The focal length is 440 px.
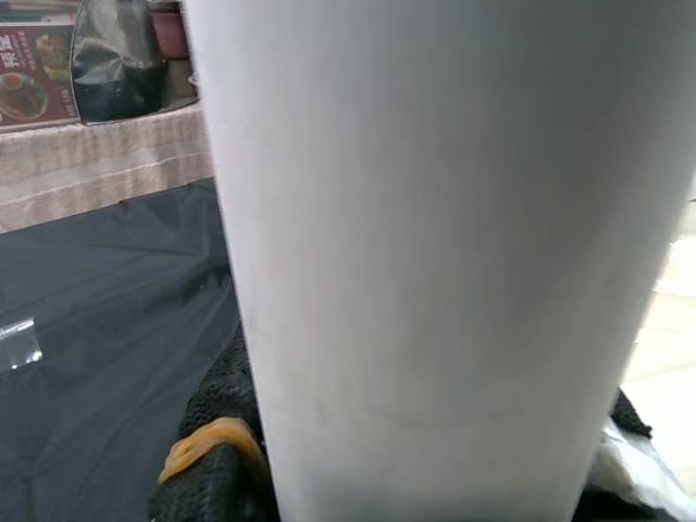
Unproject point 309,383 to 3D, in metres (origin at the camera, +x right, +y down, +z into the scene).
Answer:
(-0.006, 0.018, 0.060)

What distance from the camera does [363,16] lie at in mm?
45

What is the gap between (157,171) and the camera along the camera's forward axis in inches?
21.96

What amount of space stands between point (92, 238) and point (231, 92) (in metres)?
0.406

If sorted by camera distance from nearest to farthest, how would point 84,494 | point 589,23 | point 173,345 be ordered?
point 589,23 < point 84,494 < point 173,345

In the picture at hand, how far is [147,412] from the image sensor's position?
232 mm

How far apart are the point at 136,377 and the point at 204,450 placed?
0.218 m

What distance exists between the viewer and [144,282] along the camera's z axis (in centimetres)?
33.2

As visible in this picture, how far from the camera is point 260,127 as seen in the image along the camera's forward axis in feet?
0.170

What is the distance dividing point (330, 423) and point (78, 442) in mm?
217

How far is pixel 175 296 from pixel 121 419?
10.4 cm

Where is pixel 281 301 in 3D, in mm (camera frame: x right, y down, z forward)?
(-9, 6, 57)

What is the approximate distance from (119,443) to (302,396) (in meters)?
0.204

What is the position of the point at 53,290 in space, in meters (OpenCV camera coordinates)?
(-0.222, 0.027, 0.325)

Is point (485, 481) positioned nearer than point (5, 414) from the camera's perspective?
Yes

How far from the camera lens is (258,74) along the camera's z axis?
0.050 metres

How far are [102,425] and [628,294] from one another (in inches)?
9.86

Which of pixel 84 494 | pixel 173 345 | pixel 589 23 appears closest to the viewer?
pixel 589 23

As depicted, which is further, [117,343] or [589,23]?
[117,343]

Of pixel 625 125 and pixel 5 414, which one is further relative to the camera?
pixel 5 414

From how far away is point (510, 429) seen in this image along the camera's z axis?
59 mm

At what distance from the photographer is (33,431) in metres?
0.223

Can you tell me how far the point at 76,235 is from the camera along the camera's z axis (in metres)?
0.402
